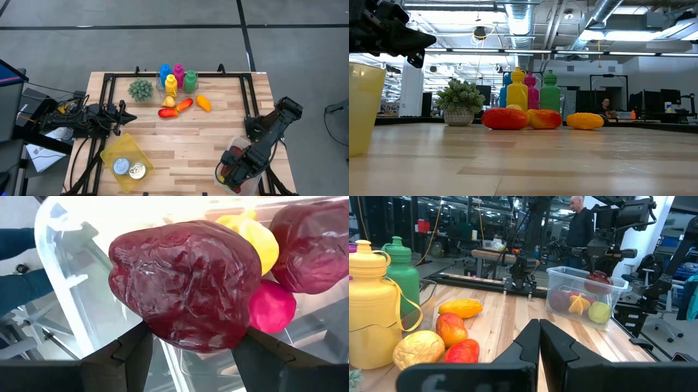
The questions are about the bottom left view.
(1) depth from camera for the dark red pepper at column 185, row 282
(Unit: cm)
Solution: approximately 8.0 cm
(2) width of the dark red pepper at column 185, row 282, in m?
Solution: approximately 0.075 m
